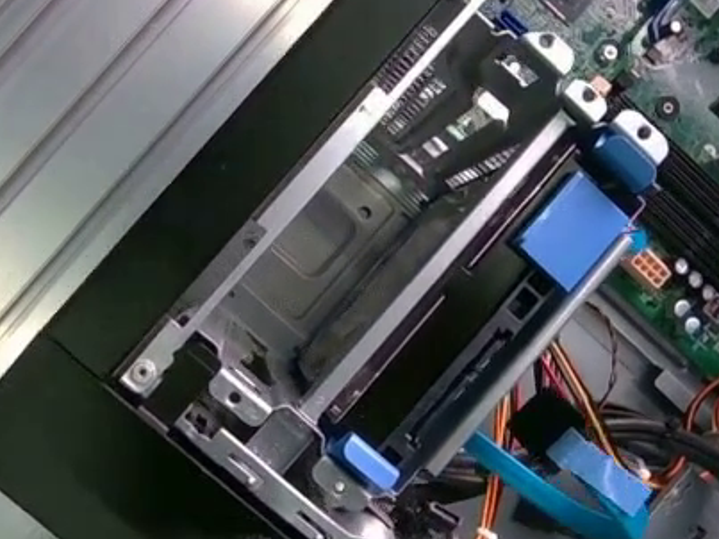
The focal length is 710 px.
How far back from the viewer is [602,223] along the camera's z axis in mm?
197

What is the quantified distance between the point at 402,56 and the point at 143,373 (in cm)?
10.0

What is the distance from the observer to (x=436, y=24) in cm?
17.9

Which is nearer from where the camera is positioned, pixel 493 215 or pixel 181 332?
pixel 181 332

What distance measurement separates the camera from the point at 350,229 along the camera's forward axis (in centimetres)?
34.6

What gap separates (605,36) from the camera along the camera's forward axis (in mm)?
352

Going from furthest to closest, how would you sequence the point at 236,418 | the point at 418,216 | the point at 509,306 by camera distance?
the point at 418,216 → the point at 509,306 → the point at 236,418

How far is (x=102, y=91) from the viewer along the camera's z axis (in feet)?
1.093

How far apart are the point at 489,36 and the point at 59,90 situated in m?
0.224

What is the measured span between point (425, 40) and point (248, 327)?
19.2 cm

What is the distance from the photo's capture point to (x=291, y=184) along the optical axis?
0.174 meters

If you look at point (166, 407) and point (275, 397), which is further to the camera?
point (275, 397)

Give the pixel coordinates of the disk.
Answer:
[516, 331]

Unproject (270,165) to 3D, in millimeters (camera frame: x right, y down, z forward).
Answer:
(-21, -25, 167)

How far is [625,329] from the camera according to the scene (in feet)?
1.192

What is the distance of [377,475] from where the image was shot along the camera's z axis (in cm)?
18.1

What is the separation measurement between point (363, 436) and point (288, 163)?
7.6cm

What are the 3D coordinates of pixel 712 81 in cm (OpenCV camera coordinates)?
(17.2, -9.2, 36.1)
